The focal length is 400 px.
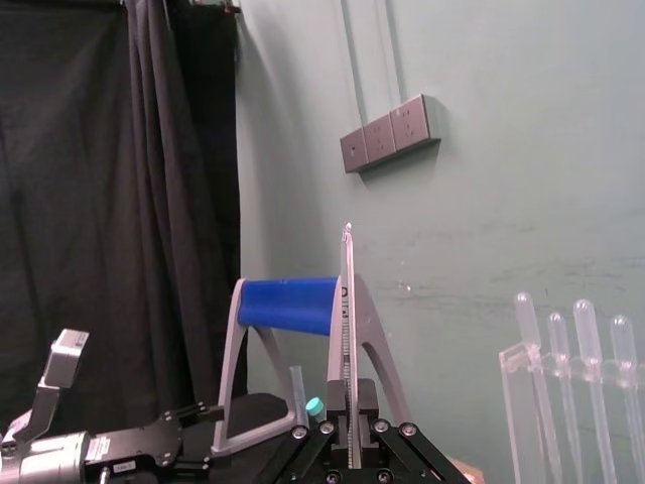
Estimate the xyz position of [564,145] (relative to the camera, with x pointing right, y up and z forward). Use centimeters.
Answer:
(36.0, 15.5, 59.4)

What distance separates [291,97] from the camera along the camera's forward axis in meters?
1.172

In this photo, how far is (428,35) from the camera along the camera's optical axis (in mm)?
764

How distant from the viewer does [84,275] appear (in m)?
1.157

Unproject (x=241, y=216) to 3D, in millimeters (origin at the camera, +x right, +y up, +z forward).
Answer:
(-325, 123, 1520)

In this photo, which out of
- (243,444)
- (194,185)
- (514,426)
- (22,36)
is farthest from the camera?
(22,36)

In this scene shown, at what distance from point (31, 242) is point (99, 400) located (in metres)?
0.494

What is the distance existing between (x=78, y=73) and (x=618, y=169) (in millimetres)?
1371

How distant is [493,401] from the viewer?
2.417 feet

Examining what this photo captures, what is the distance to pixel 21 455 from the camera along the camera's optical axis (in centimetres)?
39.1

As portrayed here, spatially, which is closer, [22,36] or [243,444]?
[243,444]

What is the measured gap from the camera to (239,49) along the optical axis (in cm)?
140.6

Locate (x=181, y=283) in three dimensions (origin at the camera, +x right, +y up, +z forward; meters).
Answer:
(-0.366, -0.090, 1.003)

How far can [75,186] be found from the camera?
1161 millimetres

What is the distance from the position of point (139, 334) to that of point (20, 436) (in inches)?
32.55

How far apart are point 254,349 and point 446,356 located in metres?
0.872

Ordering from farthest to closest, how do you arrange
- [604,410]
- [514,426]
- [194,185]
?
1. [194,185]
2. [514,426]
3. [604,410]

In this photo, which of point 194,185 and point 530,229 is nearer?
point 530,229

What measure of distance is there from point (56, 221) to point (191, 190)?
44.2 cm

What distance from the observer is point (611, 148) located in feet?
1.794

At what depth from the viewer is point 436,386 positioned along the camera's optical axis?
0.846m

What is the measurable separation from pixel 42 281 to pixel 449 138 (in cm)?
114.2

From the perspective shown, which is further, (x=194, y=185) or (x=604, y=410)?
(x=194, y=185)
